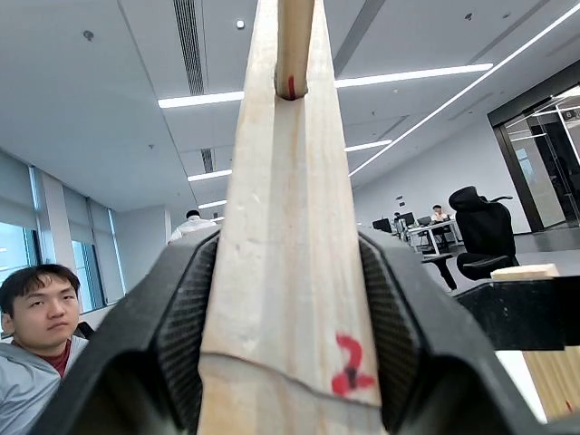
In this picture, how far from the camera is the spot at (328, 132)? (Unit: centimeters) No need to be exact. About 10 cm from the camera.
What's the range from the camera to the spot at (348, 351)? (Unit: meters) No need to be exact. The camera is 0.06 m from the spot at (348, 351).
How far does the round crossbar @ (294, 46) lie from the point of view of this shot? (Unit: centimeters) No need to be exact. It's 9 cm away.
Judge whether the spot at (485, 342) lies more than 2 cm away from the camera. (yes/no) Yes
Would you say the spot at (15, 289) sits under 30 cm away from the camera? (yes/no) No
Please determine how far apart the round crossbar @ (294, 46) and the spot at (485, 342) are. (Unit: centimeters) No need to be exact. Looks like 9 cm.
